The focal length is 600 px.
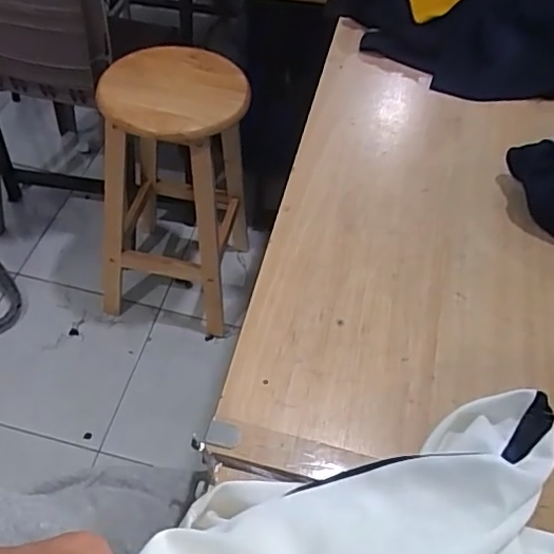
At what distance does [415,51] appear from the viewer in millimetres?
929

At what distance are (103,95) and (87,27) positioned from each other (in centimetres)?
19.6

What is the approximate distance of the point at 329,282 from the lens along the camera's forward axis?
632mm

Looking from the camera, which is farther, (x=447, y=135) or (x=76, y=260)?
(x=76, y=260)

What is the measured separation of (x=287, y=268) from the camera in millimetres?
639

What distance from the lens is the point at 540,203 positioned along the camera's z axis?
0.699m

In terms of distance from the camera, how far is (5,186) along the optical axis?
1.772 m

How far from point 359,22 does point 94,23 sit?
57.1 cm

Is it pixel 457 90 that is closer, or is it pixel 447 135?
pixel 447 135

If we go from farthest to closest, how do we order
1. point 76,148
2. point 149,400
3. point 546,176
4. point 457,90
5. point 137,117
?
point 76,148 → point 149,400 → point 137,117 → point 457,90 → point 546,176

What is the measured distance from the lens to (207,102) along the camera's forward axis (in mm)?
1180

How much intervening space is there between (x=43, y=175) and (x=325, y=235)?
1.409 metres

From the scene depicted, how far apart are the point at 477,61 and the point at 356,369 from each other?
1.821 feet

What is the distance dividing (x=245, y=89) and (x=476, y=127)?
535 millimetres

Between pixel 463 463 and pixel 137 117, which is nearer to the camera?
pixel 463 463

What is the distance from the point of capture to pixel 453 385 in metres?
0.565

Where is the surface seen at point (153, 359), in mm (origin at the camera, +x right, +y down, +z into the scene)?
(-316, 210, 1522)

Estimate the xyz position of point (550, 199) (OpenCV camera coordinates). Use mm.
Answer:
(306, -87, 693)

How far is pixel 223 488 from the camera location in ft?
1.472

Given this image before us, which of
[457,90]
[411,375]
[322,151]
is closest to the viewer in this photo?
[411,375]

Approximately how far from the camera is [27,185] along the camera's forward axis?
1.818 meters

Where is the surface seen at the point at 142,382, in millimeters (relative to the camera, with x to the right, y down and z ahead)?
(-334, 262, 1480)

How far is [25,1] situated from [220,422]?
1104mm
